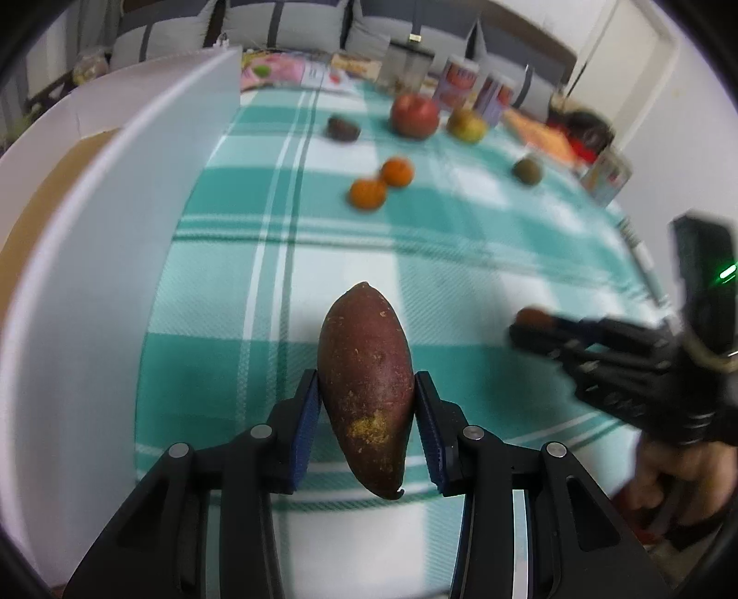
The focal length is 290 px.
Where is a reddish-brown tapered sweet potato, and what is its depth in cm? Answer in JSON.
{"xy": [365, 367], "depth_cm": 10.1}
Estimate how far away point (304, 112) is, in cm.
32.3
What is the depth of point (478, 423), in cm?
16.4
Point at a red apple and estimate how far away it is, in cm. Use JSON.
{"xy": [413, 115], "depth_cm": 29.7}
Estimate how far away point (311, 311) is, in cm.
18.0
